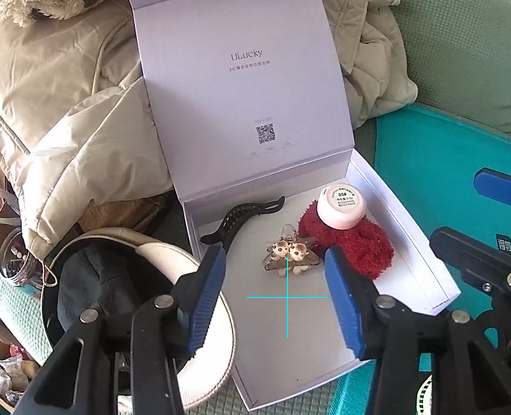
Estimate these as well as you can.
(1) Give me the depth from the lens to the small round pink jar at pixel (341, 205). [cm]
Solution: 25.3 cm
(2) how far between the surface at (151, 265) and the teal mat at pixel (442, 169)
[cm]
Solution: 44.7 cm
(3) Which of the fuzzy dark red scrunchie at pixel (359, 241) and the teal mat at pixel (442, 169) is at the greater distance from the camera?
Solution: The teal mat
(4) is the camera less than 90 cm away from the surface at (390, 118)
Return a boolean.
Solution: True
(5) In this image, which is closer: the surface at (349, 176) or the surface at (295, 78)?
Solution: The surface at (295, 78)
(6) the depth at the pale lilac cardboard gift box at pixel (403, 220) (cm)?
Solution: 26.1 cm
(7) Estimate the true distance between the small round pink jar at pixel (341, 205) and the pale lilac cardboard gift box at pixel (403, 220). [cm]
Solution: 8.0 cm
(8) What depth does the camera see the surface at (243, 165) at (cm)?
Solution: 28.7 cm
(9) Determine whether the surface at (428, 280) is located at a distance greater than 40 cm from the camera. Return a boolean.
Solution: False
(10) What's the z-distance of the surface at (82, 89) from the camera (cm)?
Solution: 21.2 cm
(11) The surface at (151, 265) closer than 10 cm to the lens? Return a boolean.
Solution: False
